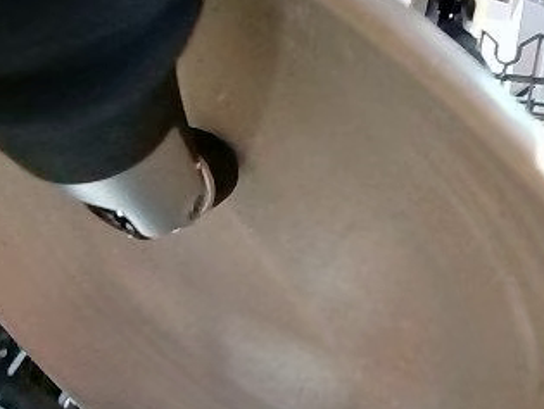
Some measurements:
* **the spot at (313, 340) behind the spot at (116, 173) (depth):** 6.9 cm
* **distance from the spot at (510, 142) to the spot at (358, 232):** 4.5 cm
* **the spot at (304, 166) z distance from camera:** 11.0 cm
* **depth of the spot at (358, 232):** 11.5 cm
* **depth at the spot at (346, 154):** 10.1 cm
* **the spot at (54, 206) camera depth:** 16.5 cm
